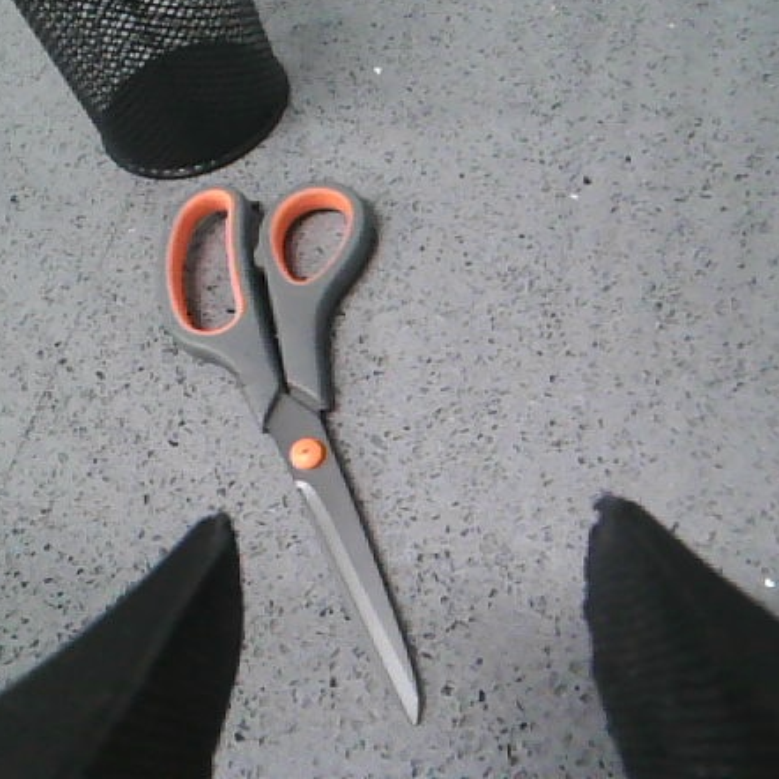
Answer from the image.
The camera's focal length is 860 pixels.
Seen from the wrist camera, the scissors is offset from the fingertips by 47 mm left.
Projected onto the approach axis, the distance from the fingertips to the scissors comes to 171 mm.
